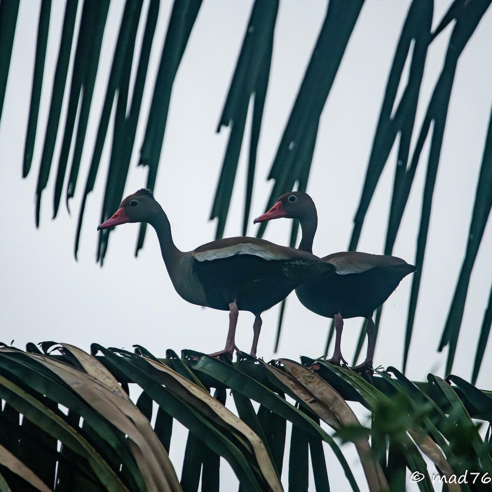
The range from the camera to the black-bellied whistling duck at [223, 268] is 4.9 feet.
